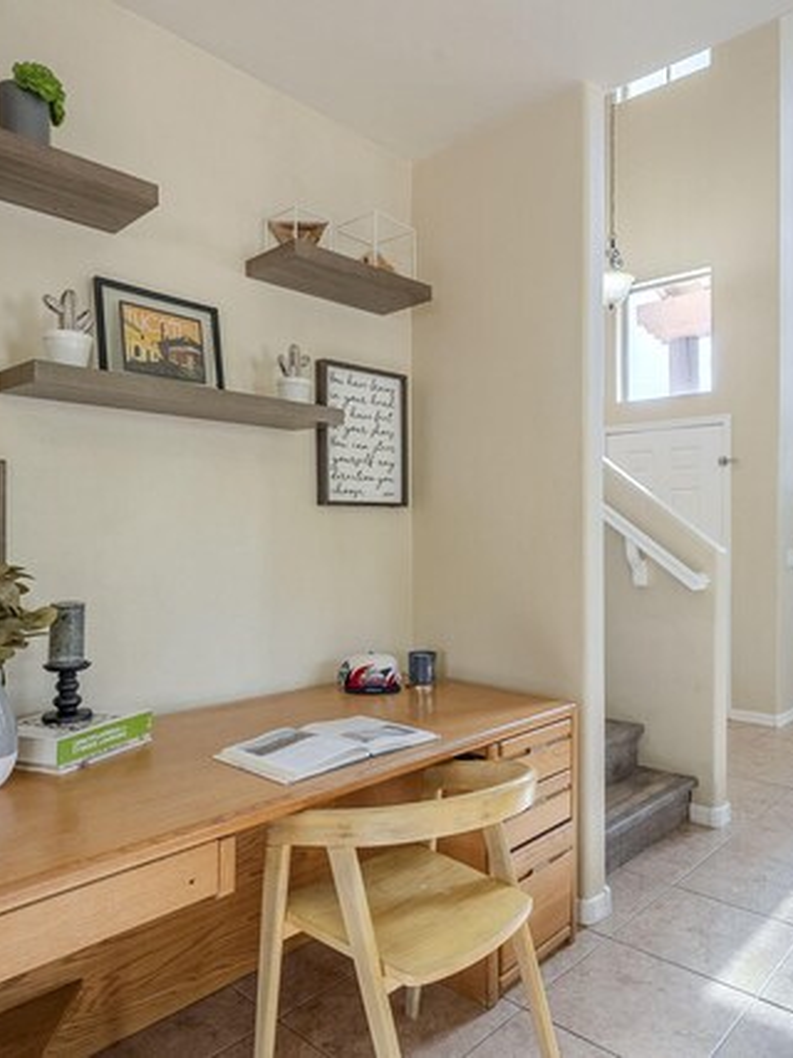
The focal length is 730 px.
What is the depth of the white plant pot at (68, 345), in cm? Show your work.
Edge pixels: (44, 347), (93, 347)
Real size ≈ 10.9 cm
Apparent size = 93 - 44 = 49 px
Depth = focal length × real size / apparent size = 730 × 10.9 / 49 = 162.4 cm
